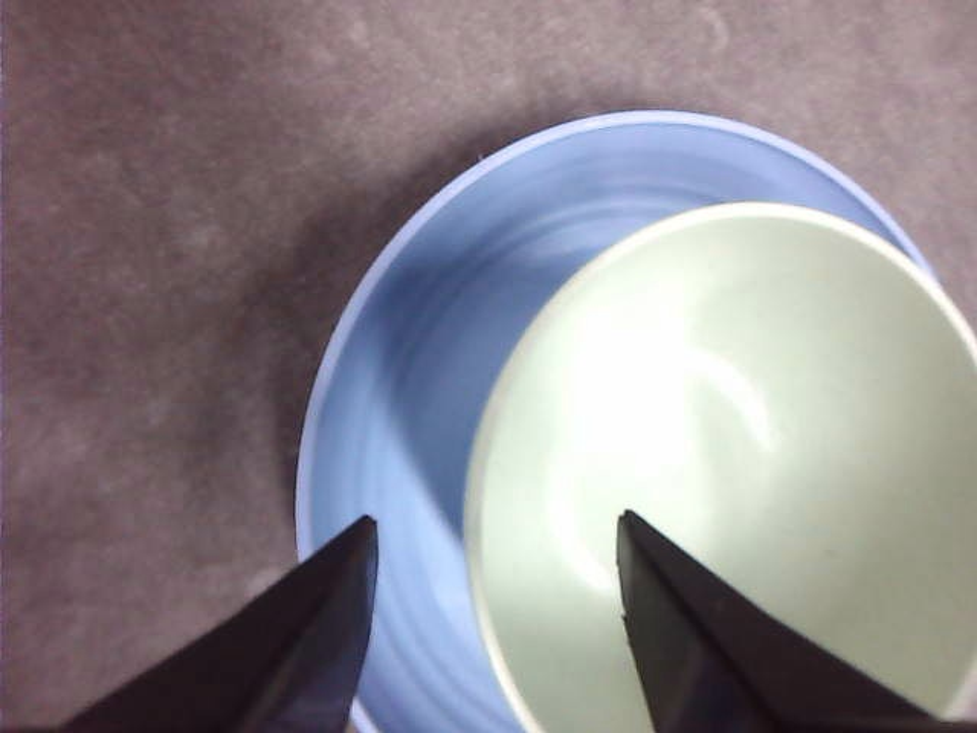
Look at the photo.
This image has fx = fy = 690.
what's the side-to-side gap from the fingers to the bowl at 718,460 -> 6.5cm to the right
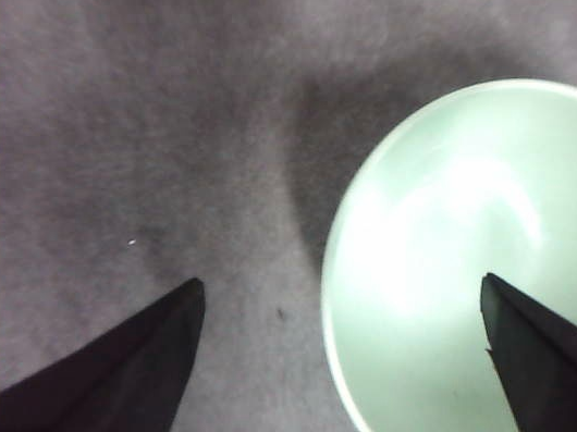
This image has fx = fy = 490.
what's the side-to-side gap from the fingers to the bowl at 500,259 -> 6.4cm to the right
